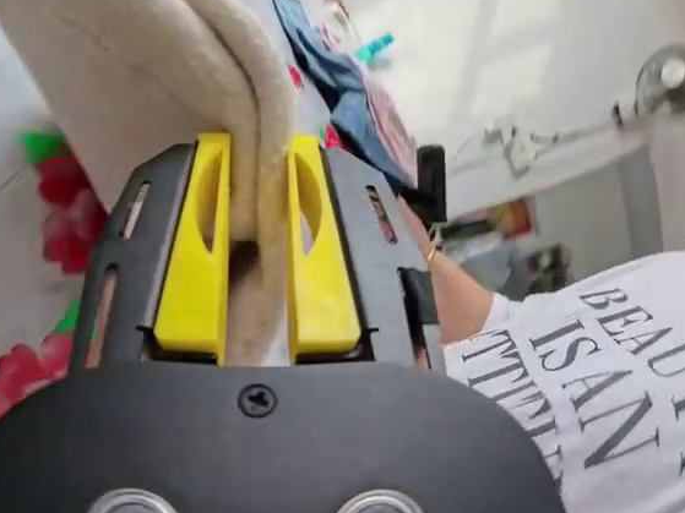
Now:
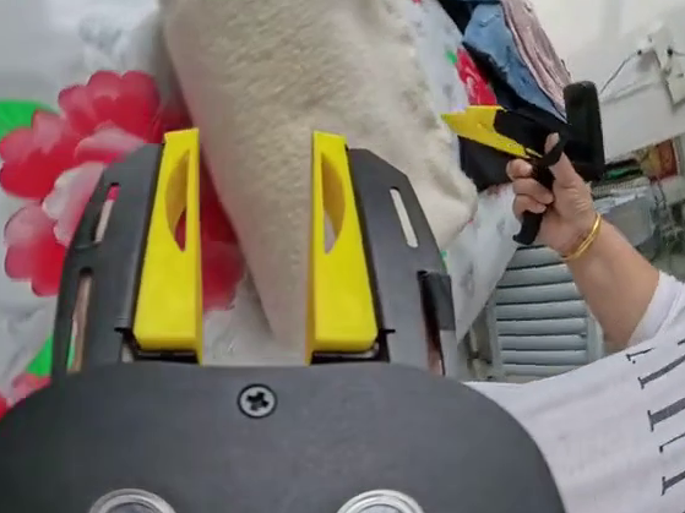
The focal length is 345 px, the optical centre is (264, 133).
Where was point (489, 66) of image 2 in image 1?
[350, 140]
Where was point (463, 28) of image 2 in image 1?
[333, 109]
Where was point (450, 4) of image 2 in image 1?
[325, 89]
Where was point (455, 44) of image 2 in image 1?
[325, 122]
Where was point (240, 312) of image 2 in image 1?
hidden
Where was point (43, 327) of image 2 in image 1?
[68, 288]
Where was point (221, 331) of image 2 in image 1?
hidden
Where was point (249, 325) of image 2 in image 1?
hidden
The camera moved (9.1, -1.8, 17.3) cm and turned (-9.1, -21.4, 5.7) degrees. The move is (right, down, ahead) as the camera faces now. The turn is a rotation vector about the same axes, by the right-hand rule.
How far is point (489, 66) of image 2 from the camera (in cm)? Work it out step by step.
Match in image 1: (350, 140)
Lens distortion: too large to triangulate
Depth by eye ≈ 79.6 cm
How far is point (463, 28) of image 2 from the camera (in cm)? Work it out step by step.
Match in image 1: (333, 109)
Lens distortion: too large to triangulate
Depth by eye ≈ 82.3 cm
